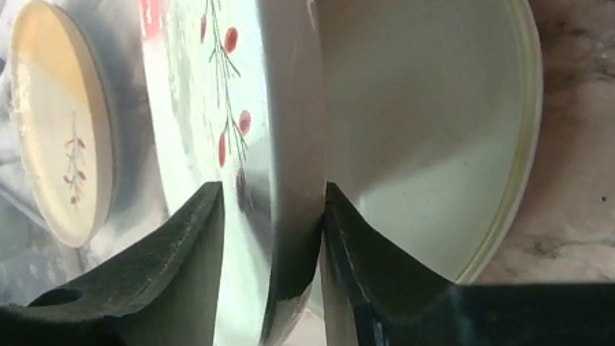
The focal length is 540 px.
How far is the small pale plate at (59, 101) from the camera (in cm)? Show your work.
Real size ≈ 19.7 cm
Edge pixels: (41, 1), (83, 243)
Size in the image = sqrt((83 - 41)^2 + (243 - 1)^2) = 246 px
Depth = focal length * real size / size in the image = 540 * 19.7 / 246 = 43.2 cm
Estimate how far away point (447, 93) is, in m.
0.215
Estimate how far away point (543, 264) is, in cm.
20.0
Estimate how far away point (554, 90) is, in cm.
18.7
